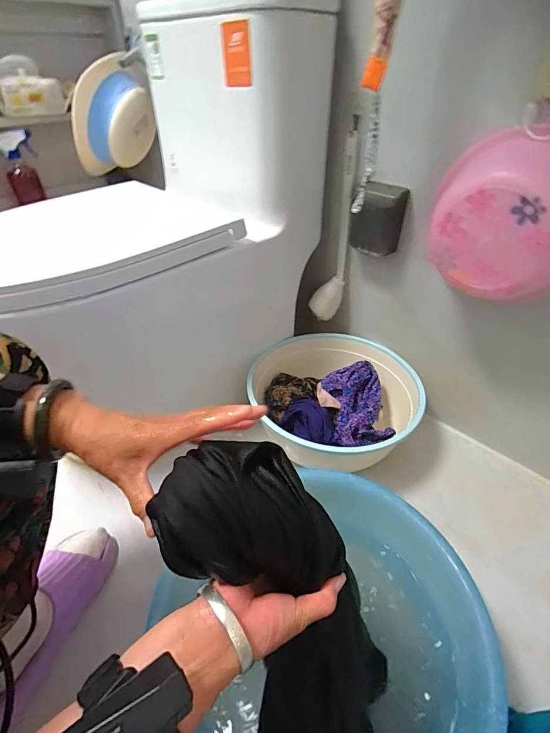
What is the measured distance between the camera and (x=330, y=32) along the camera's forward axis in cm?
59.1

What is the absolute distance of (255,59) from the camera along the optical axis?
25.06 inches

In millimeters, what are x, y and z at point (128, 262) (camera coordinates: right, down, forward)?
(-213, -151, 536)

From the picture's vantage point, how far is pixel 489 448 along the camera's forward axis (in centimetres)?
80.7

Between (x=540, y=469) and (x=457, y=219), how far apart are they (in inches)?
21.72

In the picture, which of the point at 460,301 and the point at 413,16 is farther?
the point at 460,301

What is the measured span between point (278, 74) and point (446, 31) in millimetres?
276

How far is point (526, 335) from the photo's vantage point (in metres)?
0.715

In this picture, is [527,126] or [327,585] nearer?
[327,585]

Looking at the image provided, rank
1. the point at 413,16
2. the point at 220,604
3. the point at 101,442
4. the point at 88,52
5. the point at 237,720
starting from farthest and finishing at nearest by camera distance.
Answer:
the point at 88,52, the point at 413,16, the point at 237,720, the point at 101,442, the point at 220,604

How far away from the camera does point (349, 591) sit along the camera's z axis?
13.78 inches

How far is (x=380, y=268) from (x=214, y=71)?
0.487 m

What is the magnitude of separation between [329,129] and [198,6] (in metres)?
0.284

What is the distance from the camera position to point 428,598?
0.494 meters

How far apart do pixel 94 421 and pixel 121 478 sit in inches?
2.17

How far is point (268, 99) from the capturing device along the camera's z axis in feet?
2.377

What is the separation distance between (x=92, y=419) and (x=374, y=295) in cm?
67.4

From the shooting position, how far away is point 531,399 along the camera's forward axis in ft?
2.449

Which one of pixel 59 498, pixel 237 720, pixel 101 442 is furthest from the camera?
pixel 59 498

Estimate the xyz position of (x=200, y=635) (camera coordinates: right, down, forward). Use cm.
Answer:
(-5.2, 18.8, 25.8)

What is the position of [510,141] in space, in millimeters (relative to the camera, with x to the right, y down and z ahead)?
(320, -305, 503)

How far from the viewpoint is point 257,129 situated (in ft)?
2.585

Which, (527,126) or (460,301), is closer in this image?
(527,126)
